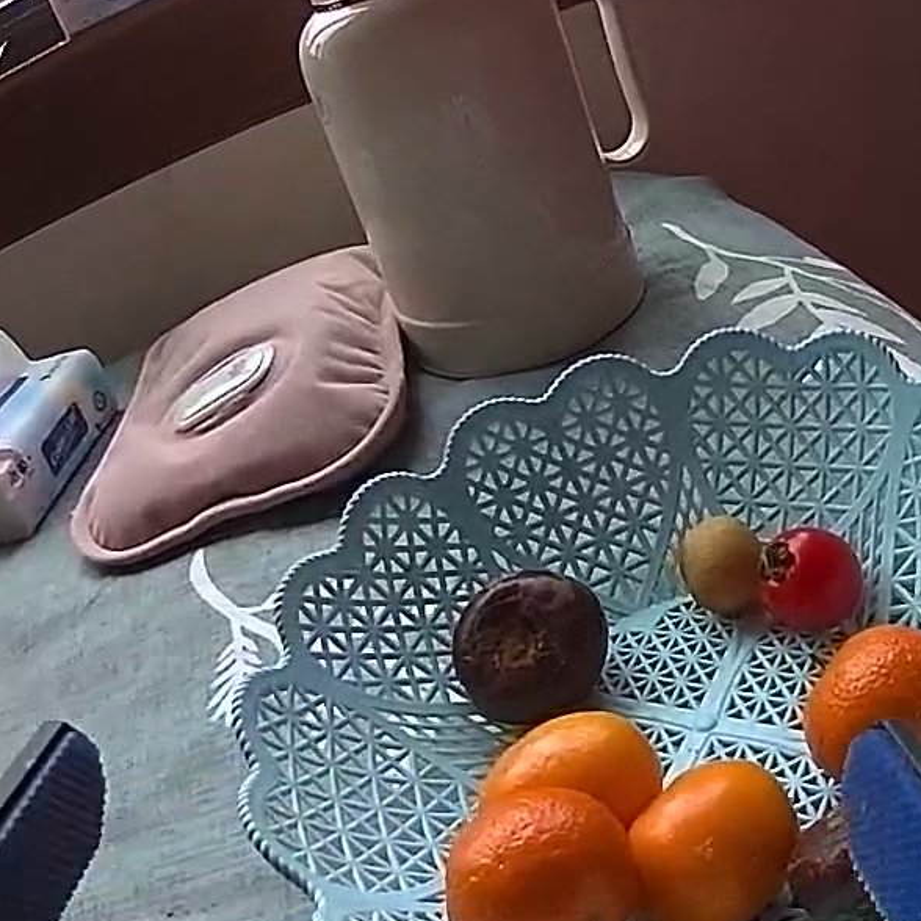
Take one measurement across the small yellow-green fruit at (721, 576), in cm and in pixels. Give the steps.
True size ≈ 2.8 cm
Opposite edges: (721, 516), (721, 616)
Size in pixels = 616 - 516 = 100 px
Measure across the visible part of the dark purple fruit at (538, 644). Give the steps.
True size ≈ 4.4 cm
Opposite edges: (455, 673), (607, 621)
Size in pixels = √((607 - 455)² + (673 - 621)²) = 161 px
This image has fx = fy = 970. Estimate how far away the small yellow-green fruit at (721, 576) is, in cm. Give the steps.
Depth = focal length × true size / size in pixels = 970 × 2.8 / 100 = 27.2 cm
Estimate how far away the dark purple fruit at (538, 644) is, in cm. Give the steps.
Depth = focal length × true size / size in pixels = 970 × 4.4 / 161 = 26.5 cm
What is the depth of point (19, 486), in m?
0.470
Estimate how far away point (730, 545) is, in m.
0.264
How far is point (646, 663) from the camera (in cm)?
26.7
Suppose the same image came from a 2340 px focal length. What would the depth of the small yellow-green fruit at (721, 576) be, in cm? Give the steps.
Depth = focal length × true size / size in pixels = 2340 × 2.8 / 100 = 65.5 cm
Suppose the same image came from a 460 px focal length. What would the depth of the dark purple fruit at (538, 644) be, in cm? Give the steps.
Depth = focal length × true size / size in pixels = 460 × 4.4 / 161 = 12.6 cm
